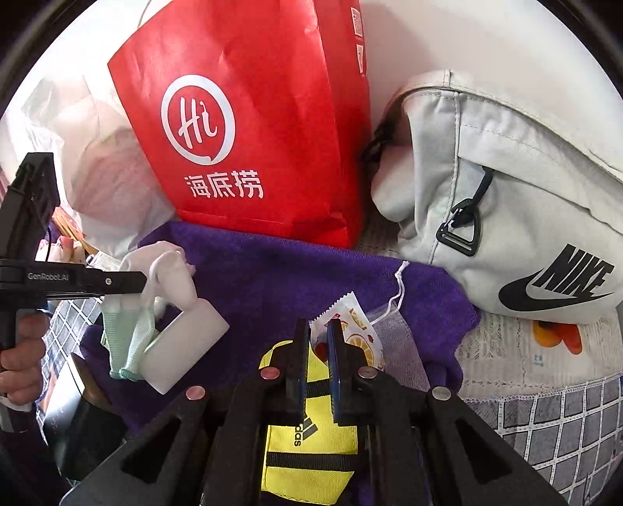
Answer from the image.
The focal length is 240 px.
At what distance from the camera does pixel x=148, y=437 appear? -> 1.6 inches.
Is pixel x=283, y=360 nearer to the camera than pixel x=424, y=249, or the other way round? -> Pixel x=283, y=360.
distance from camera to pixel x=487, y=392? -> 5.1 inches.
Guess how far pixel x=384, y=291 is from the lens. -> 7.3 inches.
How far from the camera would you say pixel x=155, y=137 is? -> 6.8 inches.
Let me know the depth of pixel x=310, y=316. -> 7.7 inches.
